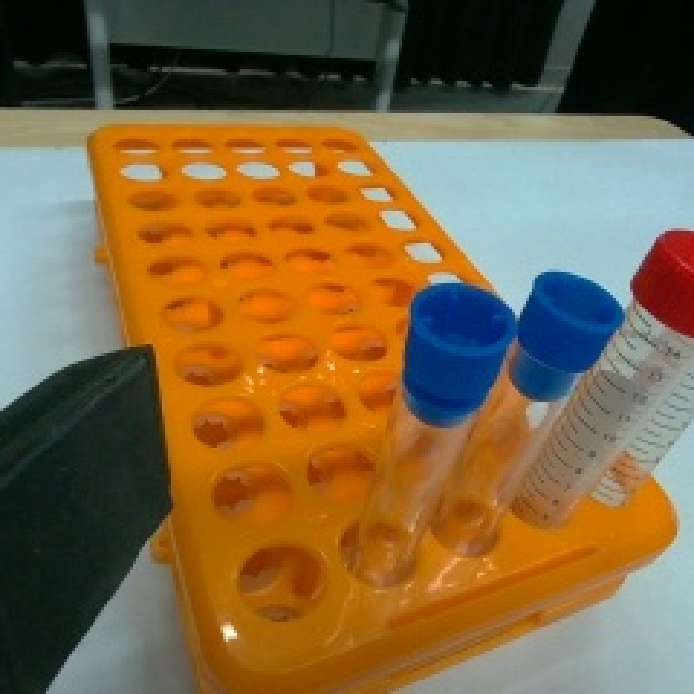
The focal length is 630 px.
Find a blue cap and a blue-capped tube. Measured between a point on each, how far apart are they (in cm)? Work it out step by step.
Blue cap: pixel (461, 322), depth ≈ 9.8 cm
Blue-capped tube: pixel (573, 310), depth ≈ 11.0 cm
Gap across the image ≈ 2.1 cm
Depth gap = 11.0 − 9.8 = 1.2 cm
Distance = √(gap across the image² + depth gap²) = √(2.1² + 1.2²) = 2.4 cm
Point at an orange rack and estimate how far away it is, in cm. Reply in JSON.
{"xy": [276, 247], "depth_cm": 22.5}
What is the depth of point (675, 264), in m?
0.11
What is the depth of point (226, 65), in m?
2.02
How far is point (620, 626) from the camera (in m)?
0.19
